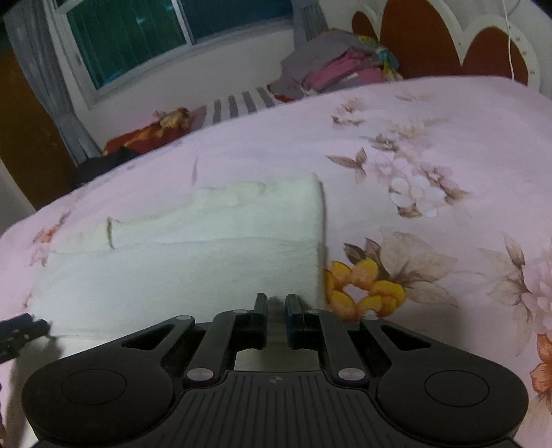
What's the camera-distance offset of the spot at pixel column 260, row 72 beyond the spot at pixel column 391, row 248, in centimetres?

130.6 centimeters behind.

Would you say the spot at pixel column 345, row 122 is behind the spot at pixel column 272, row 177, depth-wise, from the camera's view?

yes

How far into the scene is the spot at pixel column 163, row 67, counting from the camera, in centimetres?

The depth is 132.7 centimeters.

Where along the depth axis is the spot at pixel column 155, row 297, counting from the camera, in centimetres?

Roughly 20.2 centimeters from the viewpoint.

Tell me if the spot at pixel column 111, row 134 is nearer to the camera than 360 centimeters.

yes

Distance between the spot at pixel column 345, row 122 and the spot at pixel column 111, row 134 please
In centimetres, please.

Somewhere around 187.3 centimeters.

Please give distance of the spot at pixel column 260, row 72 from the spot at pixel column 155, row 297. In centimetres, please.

That's roughly 175.5 centimeters.

